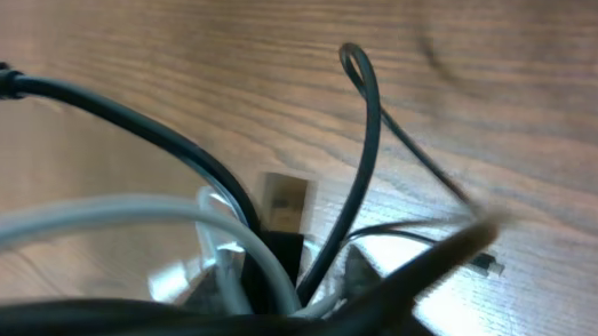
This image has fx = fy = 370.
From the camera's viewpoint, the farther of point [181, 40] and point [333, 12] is point [181, 40].
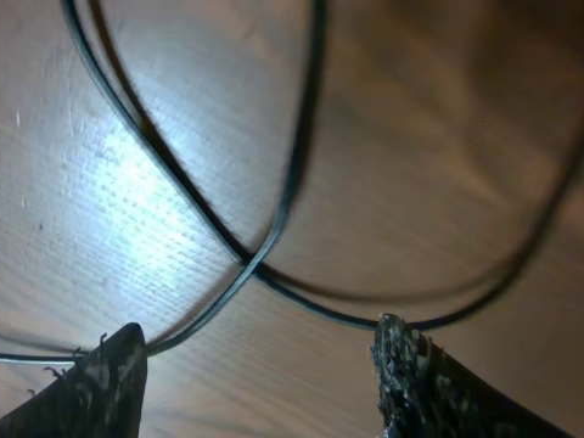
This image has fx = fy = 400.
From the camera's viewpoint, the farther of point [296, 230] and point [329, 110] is point [296, 230].
